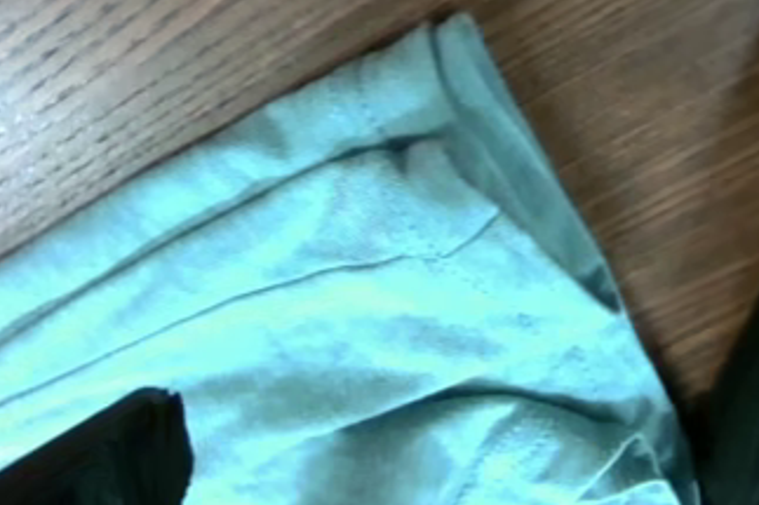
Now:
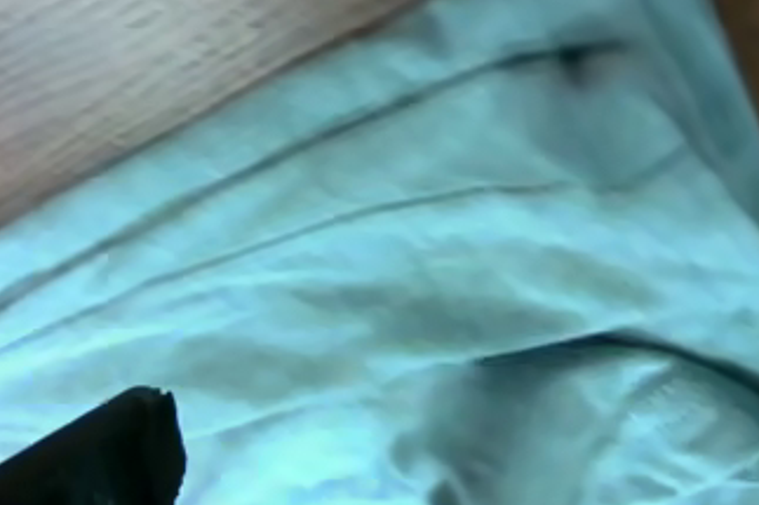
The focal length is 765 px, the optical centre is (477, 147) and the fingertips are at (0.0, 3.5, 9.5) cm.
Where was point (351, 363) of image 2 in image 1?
[221, 452]
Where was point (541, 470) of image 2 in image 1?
out of view
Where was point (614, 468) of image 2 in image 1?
out of view
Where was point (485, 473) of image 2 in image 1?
out of view
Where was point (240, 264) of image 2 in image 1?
[100, 371]
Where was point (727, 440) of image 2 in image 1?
[572, 466]
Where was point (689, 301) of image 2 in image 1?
[524, 347]
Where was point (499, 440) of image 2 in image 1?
[370, 501]
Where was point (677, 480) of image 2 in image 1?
out of view
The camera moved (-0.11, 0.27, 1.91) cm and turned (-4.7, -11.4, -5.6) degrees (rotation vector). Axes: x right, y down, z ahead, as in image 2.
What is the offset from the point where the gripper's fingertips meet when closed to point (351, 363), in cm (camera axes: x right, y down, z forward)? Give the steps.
In image 1: (221, 452)
Lens distortion: small, but the point shifts too little to triangulate reliably
Depth ≈ 18.6 cm
Right of the camera = (x − centre x) × depth ÷ focal length = (351 − 477) × 18.6 ÷ 765 = -3.1 cm
Down from the camera = (y − centre y) × depth ÷ focal length = (363 − 147) × 18.6 ÷ 765 = 5.3 cm
From the fingertips = (right, down, depth) − fingertips = (-3.1, 5.3, 18.6) − (0.0, 3.5, 9.5) = (-3.1, 1.8, 9.1) cm
Would closing now pinch that exact spot? no
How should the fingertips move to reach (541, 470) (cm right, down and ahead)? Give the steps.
In image 1: out of view, so can't triangulate
Depth ≈ 17.6 cm
Right of the camera = (x − centre x) × depth ÷ focal length = (541 − 477) × 17.6 ÷ 765 = 1.5 cm
Down from the camera = (y − centre y) × depth ÷ focal length = (470 − 147) × 17.6 ÷ 765 = 7.4 cm
From the fingertips = (right, down, depth) − fingertips = (1.5, 7.4, 17.6) − (0.0, 3.5, 9.5) = (1.5, 3.9, 8.1) cm
Would closing now pinch that exact spot? no
